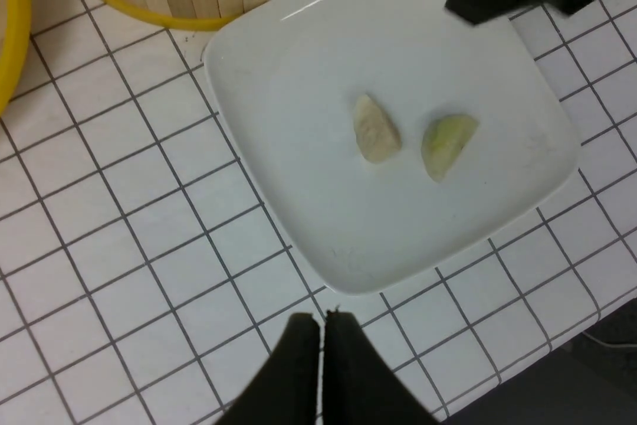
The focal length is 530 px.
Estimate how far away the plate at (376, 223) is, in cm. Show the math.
Physical size ≈ 23.5 cm
Opposite edges: (259, 186), (519, 39)
Size in the image = √((519 − 259)² + (186 − 39)²) = 299 px
Depth = focal length × physical size / size in the image = 530 × 23.5 / 299 = 41.7 cm
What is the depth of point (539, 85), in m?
0.42
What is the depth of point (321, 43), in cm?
42.2
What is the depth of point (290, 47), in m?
0.42
